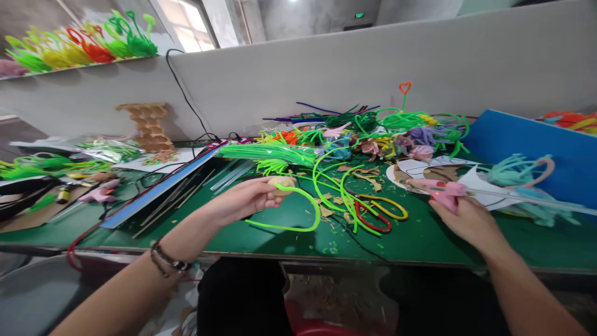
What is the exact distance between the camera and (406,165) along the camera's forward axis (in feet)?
1.41

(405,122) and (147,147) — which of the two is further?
(147,147)

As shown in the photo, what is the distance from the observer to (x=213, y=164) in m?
0.56

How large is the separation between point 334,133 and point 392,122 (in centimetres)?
16.1

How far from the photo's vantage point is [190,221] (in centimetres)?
17.2

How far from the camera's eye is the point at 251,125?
65.5cm

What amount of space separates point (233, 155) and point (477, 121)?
2.555 ft

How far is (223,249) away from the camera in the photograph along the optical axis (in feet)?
0.97

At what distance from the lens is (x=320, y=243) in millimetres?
278

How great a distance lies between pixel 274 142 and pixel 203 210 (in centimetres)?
41.5

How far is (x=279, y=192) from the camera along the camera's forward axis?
20.2 cm

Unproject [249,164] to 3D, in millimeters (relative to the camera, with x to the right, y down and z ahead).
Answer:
(-159, -13, 527)

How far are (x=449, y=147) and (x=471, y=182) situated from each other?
0.25 metres

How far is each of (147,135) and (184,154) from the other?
186 mm

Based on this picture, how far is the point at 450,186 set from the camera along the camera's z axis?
274mm

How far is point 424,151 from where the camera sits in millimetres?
427

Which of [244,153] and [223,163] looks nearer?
[244,153]

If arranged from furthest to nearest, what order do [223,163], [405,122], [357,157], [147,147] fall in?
[147,147] > [223,163] > [357,157] > [405,122]

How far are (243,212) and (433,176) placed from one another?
18.76 inches

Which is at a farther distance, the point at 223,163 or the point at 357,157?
the point at 223,163

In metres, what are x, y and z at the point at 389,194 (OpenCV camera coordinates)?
(0.237, 0.088, 0.365)

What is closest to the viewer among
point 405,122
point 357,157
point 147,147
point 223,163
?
point 405,122

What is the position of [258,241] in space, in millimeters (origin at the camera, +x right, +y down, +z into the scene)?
(-70, 198, 296)
